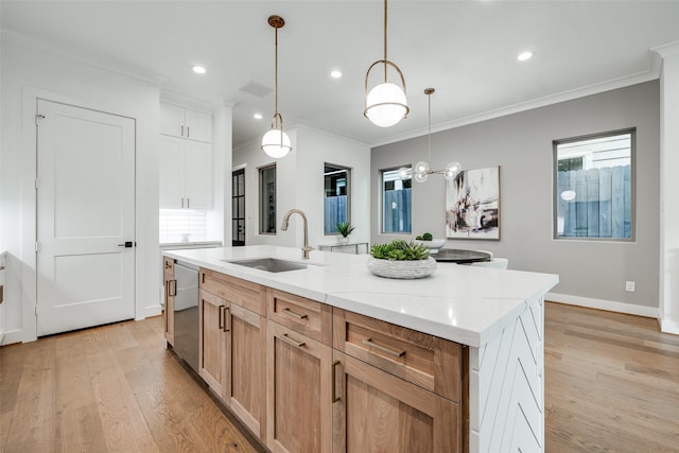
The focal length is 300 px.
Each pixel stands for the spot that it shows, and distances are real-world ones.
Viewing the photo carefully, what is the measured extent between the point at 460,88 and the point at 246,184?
4.35 metres

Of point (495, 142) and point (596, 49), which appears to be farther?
point (495, 142)

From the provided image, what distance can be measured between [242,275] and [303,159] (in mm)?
3967

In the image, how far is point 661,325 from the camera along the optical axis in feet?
9.86

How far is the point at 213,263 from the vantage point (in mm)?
1836

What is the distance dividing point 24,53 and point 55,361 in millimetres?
2803

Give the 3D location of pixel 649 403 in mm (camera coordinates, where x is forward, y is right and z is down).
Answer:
(1864, 1917, 1094)

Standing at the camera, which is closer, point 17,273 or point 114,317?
point 17,273

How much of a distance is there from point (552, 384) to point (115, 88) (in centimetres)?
487

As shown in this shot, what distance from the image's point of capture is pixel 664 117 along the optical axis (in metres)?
3.03

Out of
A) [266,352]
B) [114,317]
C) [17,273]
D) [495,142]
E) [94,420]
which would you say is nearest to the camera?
[266,352]

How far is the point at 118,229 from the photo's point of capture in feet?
10.9

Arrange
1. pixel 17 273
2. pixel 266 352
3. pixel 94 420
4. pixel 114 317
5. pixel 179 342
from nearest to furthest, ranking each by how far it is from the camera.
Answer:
pixel 266 352
pixel 94 420
pixel 179 342
pixel 17 273
pixel 114 317

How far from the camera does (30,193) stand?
9.25 ft

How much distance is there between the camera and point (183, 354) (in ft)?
7.36

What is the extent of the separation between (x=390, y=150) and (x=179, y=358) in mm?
5023

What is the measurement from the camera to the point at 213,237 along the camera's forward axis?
4355mm

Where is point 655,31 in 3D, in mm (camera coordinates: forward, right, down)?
(2734, 2860, -1769)

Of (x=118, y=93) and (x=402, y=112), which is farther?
(x=118, y=93)

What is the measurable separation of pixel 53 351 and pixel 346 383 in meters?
3.00

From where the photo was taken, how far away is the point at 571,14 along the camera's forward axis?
8.24 ft

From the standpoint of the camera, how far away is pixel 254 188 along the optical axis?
610 cm

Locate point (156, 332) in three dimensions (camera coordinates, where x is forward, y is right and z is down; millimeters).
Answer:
(3055, -1852, 1074)
